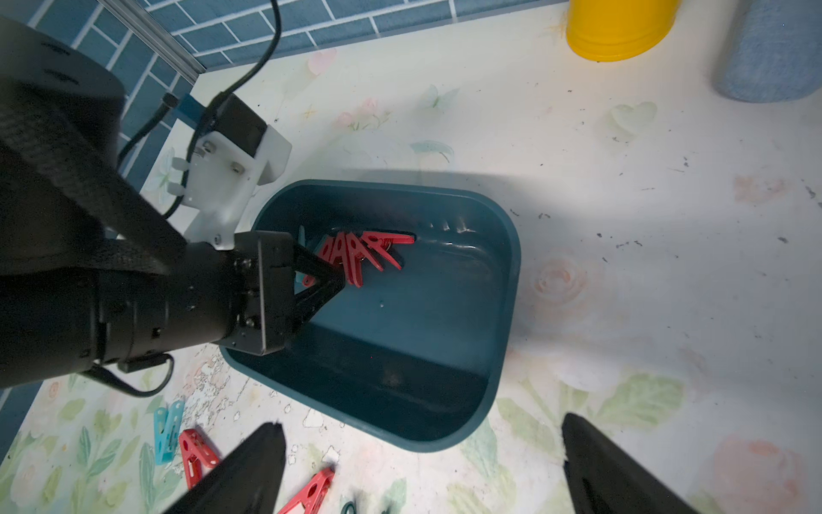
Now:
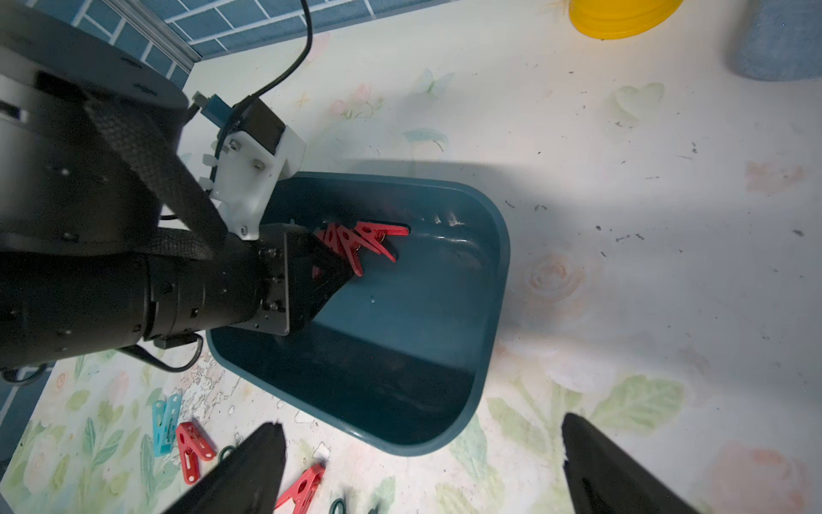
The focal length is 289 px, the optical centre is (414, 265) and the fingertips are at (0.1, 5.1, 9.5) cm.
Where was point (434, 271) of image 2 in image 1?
[442, 276]
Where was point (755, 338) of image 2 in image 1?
[749, 338]
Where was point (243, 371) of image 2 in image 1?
[255, 373]
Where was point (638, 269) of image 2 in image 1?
[638, 273]
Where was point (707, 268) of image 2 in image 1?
[702, 273]
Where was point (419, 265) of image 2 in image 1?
[428, 271]
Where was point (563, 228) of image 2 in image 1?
[565, 235]
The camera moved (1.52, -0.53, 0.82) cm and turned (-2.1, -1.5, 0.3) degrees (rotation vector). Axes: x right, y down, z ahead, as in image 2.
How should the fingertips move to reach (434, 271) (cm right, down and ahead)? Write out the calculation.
Same point in image 1: (442, 276)
Lens distortion: small
Without the rotation = (442, 276) rotated by (2.1, 1.5, -0.3) degrees = (450, 265)
Shift in x = 450 - 434 = 16 px
Pixels from centre = 450 - 414 = 36 px
Depth = (focal length * move right - pixels from centre * move ahead) / shift = (289 * 1.52 - 36 * 0.82) / 16 = (439.28 - 29.52) / 16 = 409.76 / 16 = 25.6 cm
Right of the camera = (x - centre x) * depth / focal length = (434 - 414) * 25.6 / 289 = 1.8 cm
Down from the camera = (y - centre y) * depth / focal length = (271 - 265) * 25.6 / 289 = 0.5 cm
From the fingertips = (right, down, depth) - fingertips = (1.8, 0.5, 25.6) - (0.1, 5.1, 9.5) = (1.7, -4.6, 16.1) cm
Would closing now pinch that exact spot? no
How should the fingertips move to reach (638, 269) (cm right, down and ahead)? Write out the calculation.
Same point in image 1: (638, 273)
Lens distortion: small
Without the rotation = (638, 273) rotated by (2.1, 1.5, -0.3) degrees = (650, 261)
Shift in x = 650 - 638 = 12 px
Pixels from centre = 650 - 414 = 236 px
Depth = (focal length * move right - pixels from centre * move ahead) / shift = (289 * 1.52 - 236 * 0.82) / 12 = (439.28 - 193.52) / 12 = 245.76 / 12 = 20.5 cm
Right of the camera = (x - centre x) * depth / focal length = (638 - 414) * 20.5 / 289 = 15.9 cm
Down from the camera = (y - centre y) * depth / focal length = (269 - 265) * 20.5 / 289 = 0.3 cm
From the fingertips = (right, down, depth) - fingertips = (15.9, 0.3, 20.5) - (0.1, 5.1, 9.5) = (15.8, -4.8, 11.0) cm
Would closing now pinch that exact spot? no
